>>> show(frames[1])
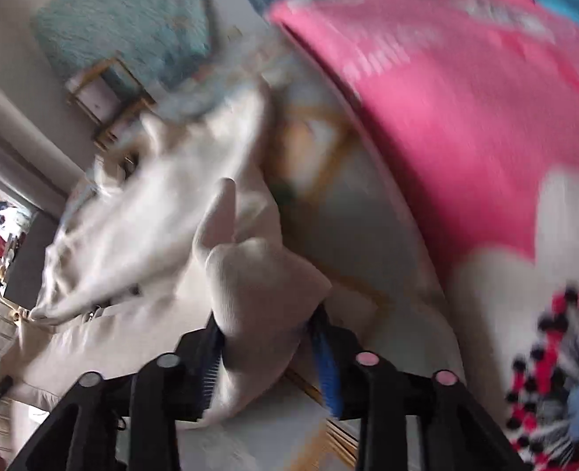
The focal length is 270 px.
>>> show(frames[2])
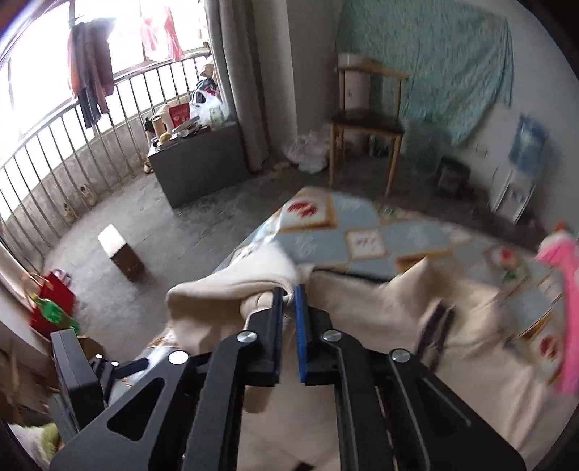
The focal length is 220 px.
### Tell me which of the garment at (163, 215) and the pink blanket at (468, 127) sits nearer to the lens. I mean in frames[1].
the pink blanket

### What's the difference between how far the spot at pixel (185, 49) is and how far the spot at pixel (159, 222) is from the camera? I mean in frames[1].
roughly 125.5 centimetres

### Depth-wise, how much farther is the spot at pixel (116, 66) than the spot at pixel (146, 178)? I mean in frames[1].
roughly 106.3 centimetres

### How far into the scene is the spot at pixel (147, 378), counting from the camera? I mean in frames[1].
roughly 6.4 centimetres

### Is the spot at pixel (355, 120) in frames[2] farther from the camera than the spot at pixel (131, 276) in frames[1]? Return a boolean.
true

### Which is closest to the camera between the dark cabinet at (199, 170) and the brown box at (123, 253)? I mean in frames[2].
the brown box

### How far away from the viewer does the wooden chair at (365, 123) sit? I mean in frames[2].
roughly 98.8 centimetres

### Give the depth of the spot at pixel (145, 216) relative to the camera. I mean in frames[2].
roughly 127.4 centimetres

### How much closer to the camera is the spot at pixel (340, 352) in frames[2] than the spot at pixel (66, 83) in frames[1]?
122.4 centimetres

